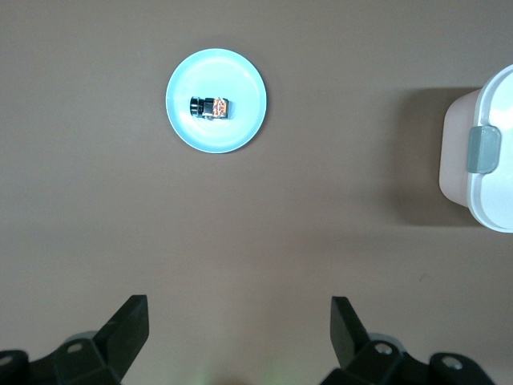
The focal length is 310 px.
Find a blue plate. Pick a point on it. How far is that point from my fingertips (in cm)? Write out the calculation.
Where the fingertips would meet: at (239, 313), depth ≈ 16.4 cm
Blue plate: at (214, 72), depth ≈ 56.9 cm
Ahead = object depth - fingertip depth = 56.9 - 16.4 = 40.5 cm
Right of the fingertips ≈ -7.2 cm
Down from the fingertips ≈ -28.9 cm
Total distance = √(ahead² + right² + down²) = √(40.5² + (-7.2)² + (-28.9)²) = 50.3 cm
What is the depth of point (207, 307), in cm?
65.0
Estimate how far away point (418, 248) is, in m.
0.610
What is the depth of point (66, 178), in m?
0.620
